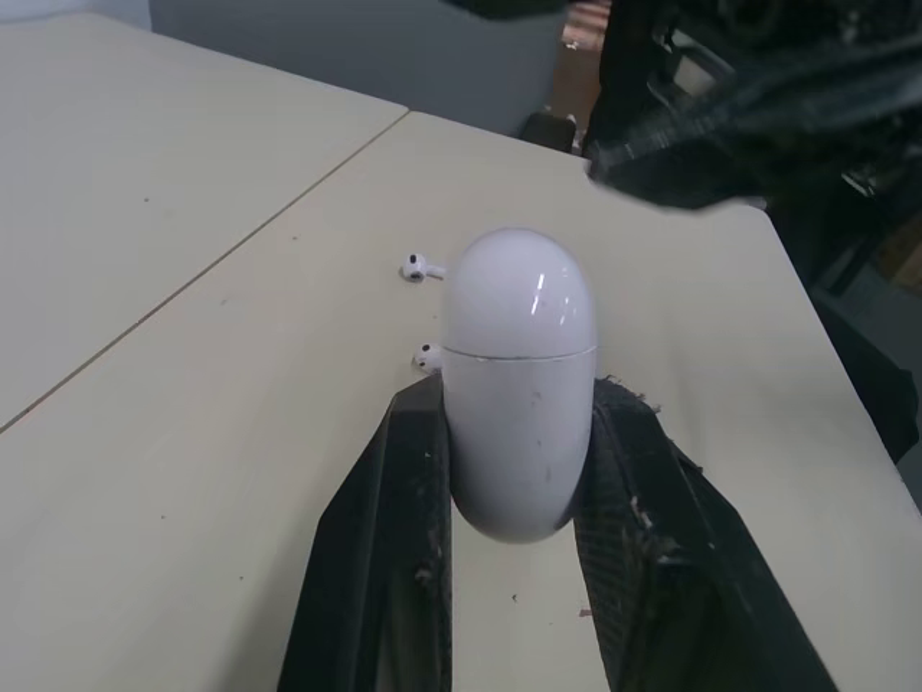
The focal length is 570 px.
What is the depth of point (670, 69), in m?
0.120
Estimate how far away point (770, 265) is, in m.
0.474
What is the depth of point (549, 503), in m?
0.073
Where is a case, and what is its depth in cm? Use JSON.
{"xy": [519, 376], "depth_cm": 7.0}
